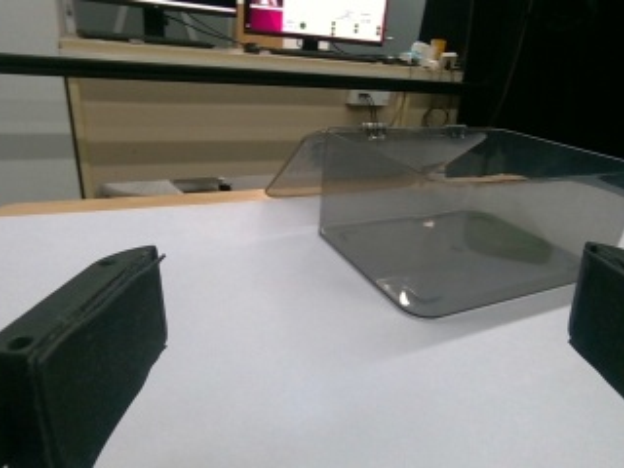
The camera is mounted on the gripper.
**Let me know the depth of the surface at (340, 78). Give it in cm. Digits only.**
123.1

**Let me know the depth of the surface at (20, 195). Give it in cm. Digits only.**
128.7

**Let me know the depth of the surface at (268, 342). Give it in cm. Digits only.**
25.4

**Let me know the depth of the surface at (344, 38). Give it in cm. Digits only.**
183.0

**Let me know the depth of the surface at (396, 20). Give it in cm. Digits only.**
287.2

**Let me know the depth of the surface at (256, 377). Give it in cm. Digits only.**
22.6

